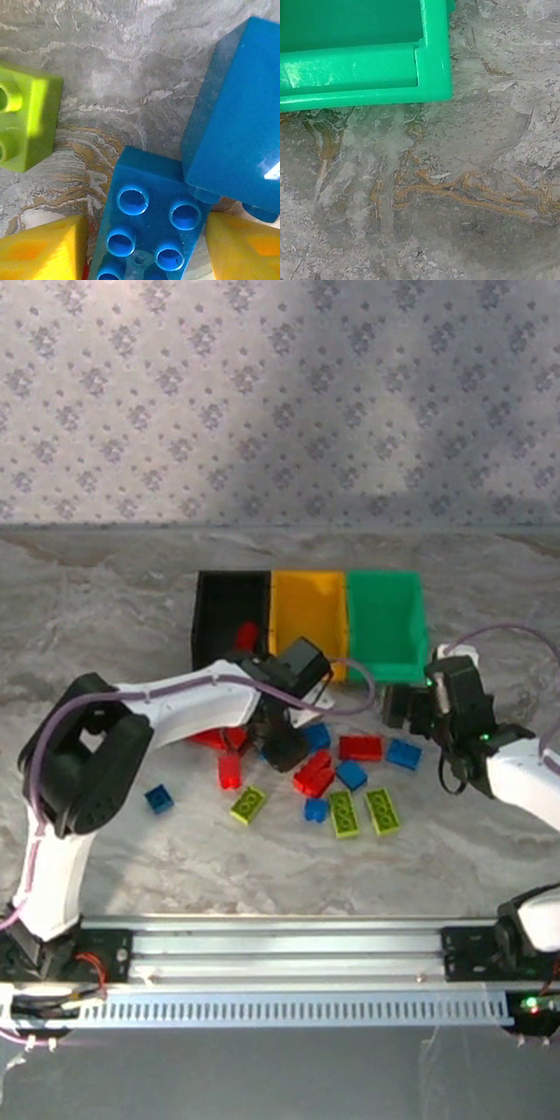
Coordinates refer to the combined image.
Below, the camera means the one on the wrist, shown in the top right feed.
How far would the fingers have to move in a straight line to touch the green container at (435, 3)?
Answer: Around 90 millimetres
